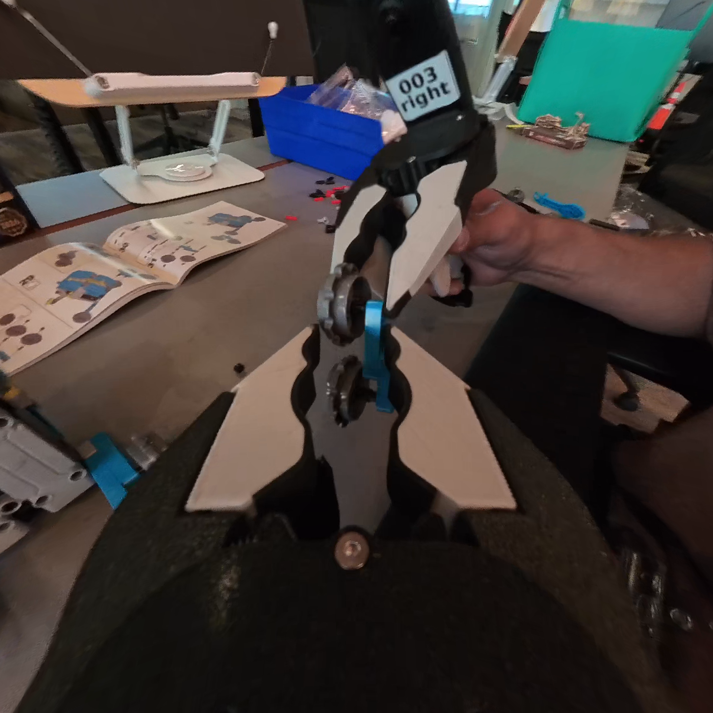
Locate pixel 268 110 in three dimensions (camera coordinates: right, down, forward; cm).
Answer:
(-16.6, -46.5, 56.4)

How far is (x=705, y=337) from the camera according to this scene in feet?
0.952

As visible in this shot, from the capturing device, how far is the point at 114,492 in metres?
0.162

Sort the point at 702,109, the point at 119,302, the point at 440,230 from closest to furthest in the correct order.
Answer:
the point at 440,230 → the point at 119,302 → the point at 702,109

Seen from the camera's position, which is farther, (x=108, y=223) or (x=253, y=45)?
(x=253, y=45)

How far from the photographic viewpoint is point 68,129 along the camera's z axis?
2428 millimetres

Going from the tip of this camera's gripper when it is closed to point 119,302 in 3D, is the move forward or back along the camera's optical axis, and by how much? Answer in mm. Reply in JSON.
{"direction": "forward", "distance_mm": 123}

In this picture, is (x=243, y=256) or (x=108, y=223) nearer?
(x=243, y=256)

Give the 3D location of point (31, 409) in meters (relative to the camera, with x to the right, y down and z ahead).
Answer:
(-0.179, 0.029, 0.165)

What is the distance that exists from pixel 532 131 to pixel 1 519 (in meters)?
1.353

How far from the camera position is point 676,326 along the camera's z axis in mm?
287

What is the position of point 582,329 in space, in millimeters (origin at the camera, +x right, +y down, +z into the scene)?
(223, -26, 296)

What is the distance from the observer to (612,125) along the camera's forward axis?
3.309 feet

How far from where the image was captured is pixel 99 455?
18.0 centimetres

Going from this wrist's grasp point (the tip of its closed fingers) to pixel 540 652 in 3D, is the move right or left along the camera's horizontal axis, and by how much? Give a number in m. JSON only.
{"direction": "right", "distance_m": 0.025}

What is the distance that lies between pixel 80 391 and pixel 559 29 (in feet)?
5.109

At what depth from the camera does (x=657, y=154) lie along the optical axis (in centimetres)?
242.5

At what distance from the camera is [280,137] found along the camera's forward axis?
0.595m

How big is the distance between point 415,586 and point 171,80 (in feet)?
1.779

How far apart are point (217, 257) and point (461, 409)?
0.367 metres

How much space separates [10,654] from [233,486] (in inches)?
7.17

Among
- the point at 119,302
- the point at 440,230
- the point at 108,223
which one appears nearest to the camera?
the point at 440,230

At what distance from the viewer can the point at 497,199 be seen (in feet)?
0.694

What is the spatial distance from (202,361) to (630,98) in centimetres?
147.8

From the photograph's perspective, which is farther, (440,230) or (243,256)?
(243,256)

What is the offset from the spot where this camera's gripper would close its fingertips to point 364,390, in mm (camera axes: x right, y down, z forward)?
(4, 31, -6)

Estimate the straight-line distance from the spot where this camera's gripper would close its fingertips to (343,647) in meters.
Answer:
0.124
